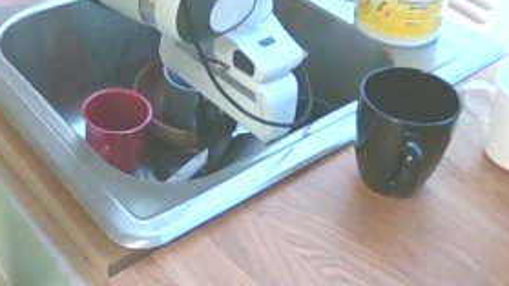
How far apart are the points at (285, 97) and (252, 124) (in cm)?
5.2
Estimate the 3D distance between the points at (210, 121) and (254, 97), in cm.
10.8
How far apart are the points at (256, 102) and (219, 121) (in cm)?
8.9
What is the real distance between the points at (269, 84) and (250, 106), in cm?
4.3
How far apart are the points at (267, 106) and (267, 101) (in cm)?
0.7
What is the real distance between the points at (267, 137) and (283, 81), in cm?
6.6
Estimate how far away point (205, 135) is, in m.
0.887
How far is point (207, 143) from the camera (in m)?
0.891
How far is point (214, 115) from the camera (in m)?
0.857
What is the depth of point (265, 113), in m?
0.758
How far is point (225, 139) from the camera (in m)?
0.882
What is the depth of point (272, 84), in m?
0.750
